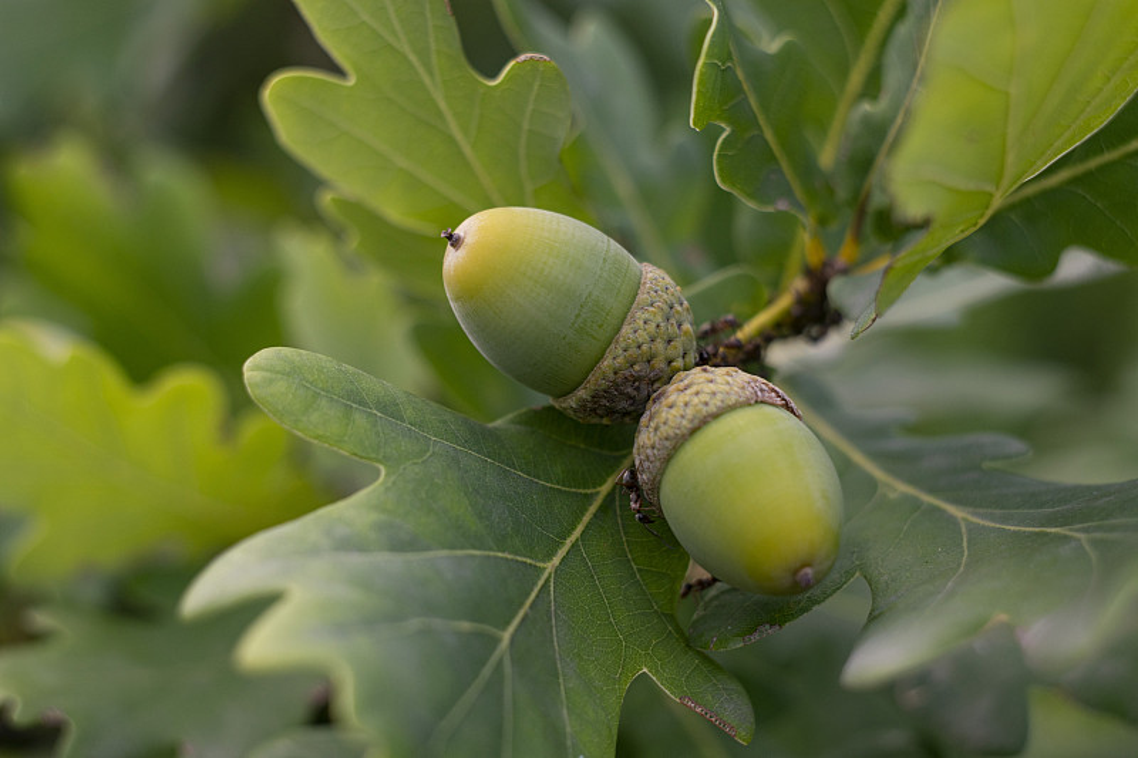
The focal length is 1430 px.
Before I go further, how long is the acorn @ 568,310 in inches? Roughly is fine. 1 inch.
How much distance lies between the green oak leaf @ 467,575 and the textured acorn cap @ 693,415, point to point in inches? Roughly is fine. Close to 1 inch.
